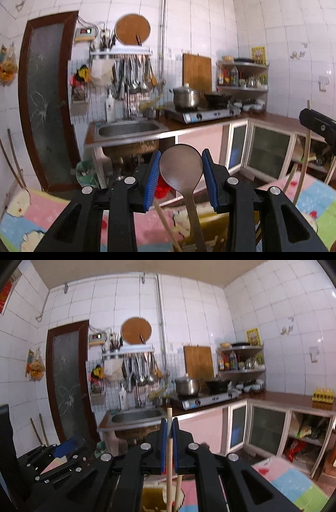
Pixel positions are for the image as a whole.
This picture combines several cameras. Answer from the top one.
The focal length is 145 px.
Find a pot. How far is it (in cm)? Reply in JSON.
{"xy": [186, 96], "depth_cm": 121.6}
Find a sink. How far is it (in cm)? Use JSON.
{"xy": [128, 129], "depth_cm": 102.4}
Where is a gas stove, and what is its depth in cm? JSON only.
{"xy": [204, 113], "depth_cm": 120.4}
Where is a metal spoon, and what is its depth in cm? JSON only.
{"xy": [180, 168], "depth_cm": 11.6}
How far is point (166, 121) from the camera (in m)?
1.24
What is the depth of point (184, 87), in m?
1.25
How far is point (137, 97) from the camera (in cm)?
132.9
